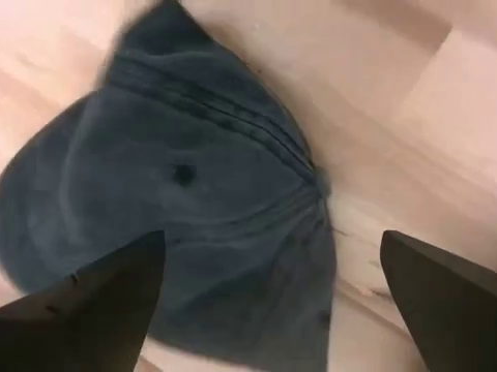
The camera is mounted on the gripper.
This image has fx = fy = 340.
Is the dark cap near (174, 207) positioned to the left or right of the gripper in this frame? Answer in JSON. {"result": "left"}
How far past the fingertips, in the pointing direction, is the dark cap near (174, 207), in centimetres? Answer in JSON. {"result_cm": 5.5}
